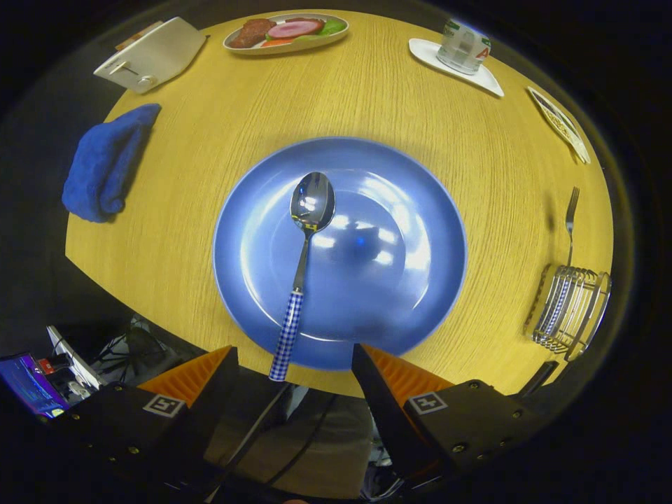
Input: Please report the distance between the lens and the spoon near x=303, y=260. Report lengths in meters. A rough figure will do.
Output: about 0.18 meters
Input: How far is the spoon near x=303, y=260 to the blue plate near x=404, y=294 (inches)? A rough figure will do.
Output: about 4 inches
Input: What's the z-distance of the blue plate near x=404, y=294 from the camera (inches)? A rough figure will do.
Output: about 7 inches
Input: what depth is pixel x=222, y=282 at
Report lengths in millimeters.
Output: about 161 millimeters
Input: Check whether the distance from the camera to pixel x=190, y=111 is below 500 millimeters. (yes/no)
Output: yes
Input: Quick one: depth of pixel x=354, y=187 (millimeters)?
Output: about 182 millimeters
